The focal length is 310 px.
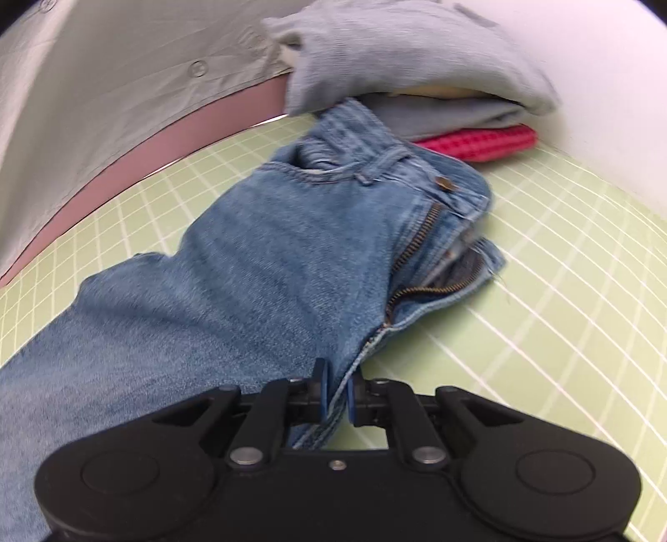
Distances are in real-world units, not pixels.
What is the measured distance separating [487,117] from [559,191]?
13.3cm

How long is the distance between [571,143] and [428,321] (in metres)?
0.432

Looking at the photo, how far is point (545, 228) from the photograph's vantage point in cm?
27.0

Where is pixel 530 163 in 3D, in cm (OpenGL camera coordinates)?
(26.6, 17.7, -35.5)

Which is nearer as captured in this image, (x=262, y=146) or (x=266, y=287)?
(x=266, y=287)

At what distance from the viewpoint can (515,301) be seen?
8.57 inches

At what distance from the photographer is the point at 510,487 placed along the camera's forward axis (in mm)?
42

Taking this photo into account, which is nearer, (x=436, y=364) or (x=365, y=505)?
(x=365, y=505)

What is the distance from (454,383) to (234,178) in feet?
1.056

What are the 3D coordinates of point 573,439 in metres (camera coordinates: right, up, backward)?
(0.053, -0.034, -0.050)

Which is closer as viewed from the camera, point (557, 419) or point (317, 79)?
point (557, 419)

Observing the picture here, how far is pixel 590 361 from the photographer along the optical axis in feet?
0.586

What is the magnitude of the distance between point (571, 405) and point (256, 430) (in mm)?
209

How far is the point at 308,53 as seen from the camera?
8.94 inches

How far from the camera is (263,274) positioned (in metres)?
0.183

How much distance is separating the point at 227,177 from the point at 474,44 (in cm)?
34.1

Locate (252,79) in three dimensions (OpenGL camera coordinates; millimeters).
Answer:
(-155, 366, -439)

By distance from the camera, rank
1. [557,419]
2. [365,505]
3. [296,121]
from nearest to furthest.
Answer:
1. [365,505]
2. [557,419]
3. [296,121]

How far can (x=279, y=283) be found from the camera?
179mm

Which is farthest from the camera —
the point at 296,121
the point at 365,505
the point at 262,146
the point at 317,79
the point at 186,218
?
the point at 296,121

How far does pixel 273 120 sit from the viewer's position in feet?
1.504

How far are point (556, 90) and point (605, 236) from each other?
0.261 metres

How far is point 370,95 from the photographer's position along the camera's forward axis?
28.0cm
